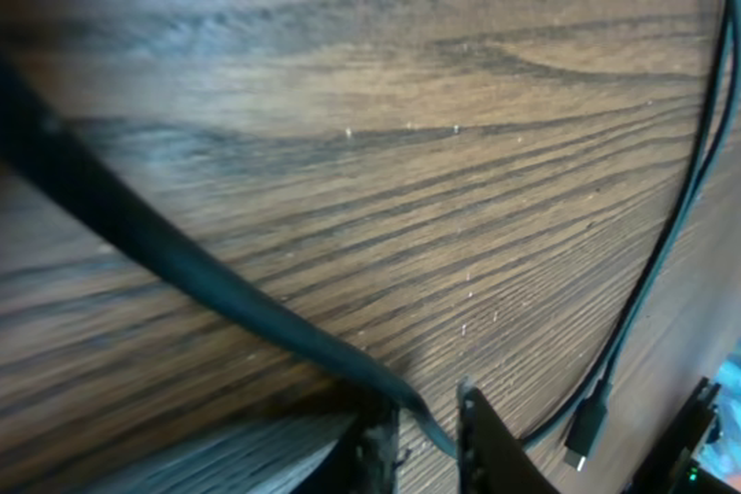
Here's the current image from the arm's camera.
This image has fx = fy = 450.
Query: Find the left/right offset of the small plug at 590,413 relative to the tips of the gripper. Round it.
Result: 3 in right
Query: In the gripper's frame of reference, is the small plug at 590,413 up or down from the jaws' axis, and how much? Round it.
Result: 3 in down
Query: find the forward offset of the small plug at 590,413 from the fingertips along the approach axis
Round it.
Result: about 3 in
